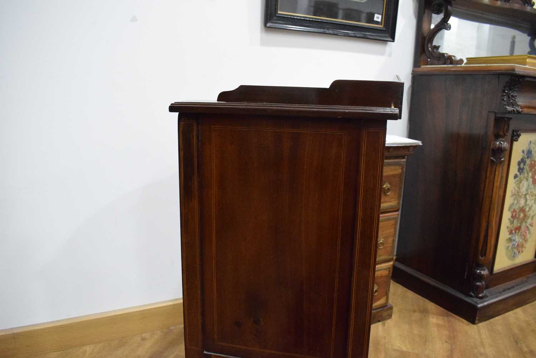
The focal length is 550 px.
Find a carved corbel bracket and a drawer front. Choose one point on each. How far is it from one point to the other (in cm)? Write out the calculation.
Carved corbel bracket: at (500, 139), depth ≈ 189.8 cm
Drawer front: at (392, 184), depth ≈ 184.5 cm
Offset in the image plane ≈ 41.1 cm
Depth offset = 189.8 - 184.5 = 5.3 cm
Straight-line distance = sqrt(offset in the image plane^2 + depth offset^2) = sqrt(41.1^2 + 5.3^2) = 41.4 cm
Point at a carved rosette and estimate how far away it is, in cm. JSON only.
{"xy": [512, 94], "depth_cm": 184.6}
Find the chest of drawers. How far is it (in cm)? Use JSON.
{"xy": [388, 224], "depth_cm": 188.3}
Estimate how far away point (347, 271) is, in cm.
131.4
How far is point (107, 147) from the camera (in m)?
1.75
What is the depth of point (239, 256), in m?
1.34
